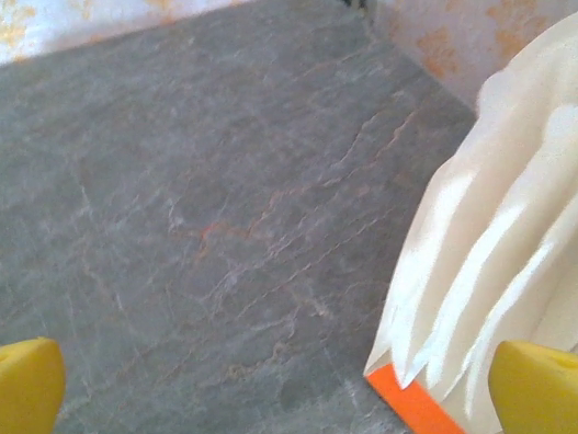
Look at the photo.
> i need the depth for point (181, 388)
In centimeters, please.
Approx. 19.9 cm.
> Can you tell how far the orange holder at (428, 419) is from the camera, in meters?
Approx. 0.183 m.
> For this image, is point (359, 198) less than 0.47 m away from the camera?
Yes.
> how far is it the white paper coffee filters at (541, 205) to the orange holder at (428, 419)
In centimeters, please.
Approx. 10.0 cm.
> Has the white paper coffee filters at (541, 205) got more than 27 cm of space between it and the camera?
No.
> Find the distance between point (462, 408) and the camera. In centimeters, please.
Approx. 17.7 cm.
